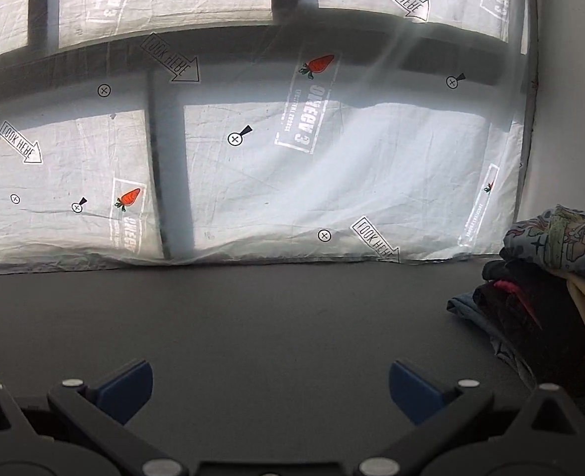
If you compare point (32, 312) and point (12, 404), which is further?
point (32, 312)

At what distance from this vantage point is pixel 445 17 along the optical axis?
65.0 cm

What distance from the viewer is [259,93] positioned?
0.69 m

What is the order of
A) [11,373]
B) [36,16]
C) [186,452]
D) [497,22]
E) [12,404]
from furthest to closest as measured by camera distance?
1. [497,22]
2. [36,16]
3. [11,373]
4. [186,452]
5. [12,404]

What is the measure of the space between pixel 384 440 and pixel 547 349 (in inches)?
11.03

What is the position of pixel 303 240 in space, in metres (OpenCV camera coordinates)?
(0.026, 0.006, 0.859)

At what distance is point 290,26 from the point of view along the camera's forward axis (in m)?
0.65

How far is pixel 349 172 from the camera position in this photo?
78.8cm

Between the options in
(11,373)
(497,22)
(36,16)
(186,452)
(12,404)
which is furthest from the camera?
(497,22)

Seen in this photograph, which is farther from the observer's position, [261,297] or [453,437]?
[261,297]

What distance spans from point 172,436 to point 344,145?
0.62 m

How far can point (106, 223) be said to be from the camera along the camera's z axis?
2.591ft

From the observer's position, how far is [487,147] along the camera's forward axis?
0.77 metres

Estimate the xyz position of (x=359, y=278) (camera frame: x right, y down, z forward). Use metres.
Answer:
(0.144, 0.086, 0.787)

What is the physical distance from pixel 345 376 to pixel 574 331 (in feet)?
1.15

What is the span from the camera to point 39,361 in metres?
0.50

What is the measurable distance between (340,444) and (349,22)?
0.73 m

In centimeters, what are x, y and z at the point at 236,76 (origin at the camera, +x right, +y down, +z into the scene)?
(-10.6, -31.9, 67.7)

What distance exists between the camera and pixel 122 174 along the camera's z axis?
2.432ft

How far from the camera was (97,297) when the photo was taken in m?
0.69

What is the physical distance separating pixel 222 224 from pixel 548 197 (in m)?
0.77

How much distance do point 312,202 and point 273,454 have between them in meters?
0.55

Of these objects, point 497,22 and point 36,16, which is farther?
point 497,22
